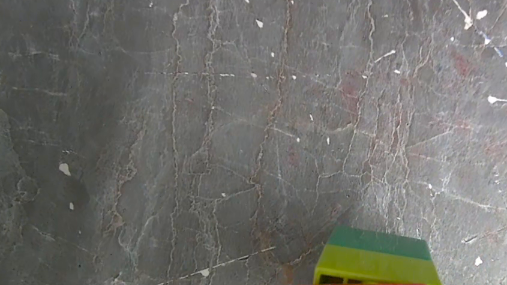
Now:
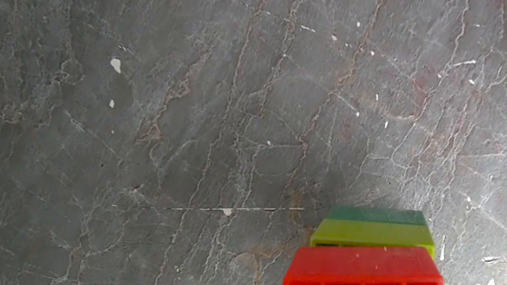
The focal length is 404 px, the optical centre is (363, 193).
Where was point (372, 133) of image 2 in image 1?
[317, 153]
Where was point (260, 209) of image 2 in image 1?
[234, 260]
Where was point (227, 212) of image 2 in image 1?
[205, 273]
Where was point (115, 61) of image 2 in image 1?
[63, 166]
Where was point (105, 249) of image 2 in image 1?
out of view
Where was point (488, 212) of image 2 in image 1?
[453, 193]
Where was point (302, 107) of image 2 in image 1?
[244, 151]
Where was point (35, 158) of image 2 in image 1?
[19, 278]
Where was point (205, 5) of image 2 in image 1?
[127, 86]
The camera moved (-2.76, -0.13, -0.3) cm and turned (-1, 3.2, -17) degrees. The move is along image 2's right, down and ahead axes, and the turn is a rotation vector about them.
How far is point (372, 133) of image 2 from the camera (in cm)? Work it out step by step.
Match in image 1: (317, 153)
Lens distortion: small
Corrected for the turn = (317, 153) rotated by (1, -3.2, 17) degrees = (309, 130)
Disparity in x = 309 - 372 = -63 px
Pixels from centre = 309 - 363 = -54 px
Depth = (focal length * move right - pixels from centre * move ahead) / disparity = (404 * (-2.76) - (-54) * (-0.3)) / (-63) = (-1115.04 - 16.2) / (-63) = -1131.24 / (-63) = 18.0 cm
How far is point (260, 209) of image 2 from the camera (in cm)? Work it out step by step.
Match in image 1: (234, 260)
Lens distortion: small
Corrected for the turn = (234, 260) rotated by (1, -3.2, 17) degrees = (196, 209)
Disparity in x = 196 - 260 = -64 px
Pixels from centre = 196 - 363 = -167 px
Depth = (focal length * move right - pixels from centre * move ahead) / disparity = (404 * (-2.76) - (-167) * (-0.3)) / (-64) = (-1115.04 - 50.1) / (-64) = -1165.14 / (-64) = 18.2 cm
